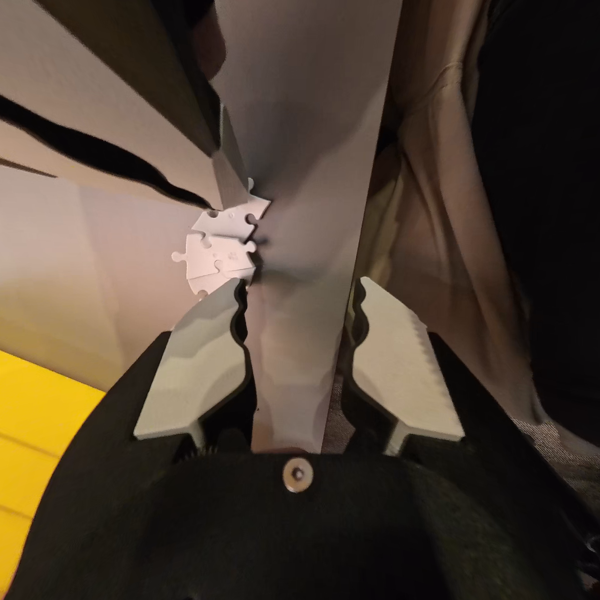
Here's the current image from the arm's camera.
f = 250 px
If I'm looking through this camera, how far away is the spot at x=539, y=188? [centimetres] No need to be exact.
10 cm
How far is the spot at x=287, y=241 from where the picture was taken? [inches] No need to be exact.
5 in
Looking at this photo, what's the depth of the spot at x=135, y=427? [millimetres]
61 mm
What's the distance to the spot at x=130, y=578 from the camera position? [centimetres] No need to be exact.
4 cm
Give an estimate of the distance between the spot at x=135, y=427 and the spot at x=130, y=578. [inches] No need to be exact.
1 in
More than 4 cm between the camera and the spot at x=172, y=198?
yes
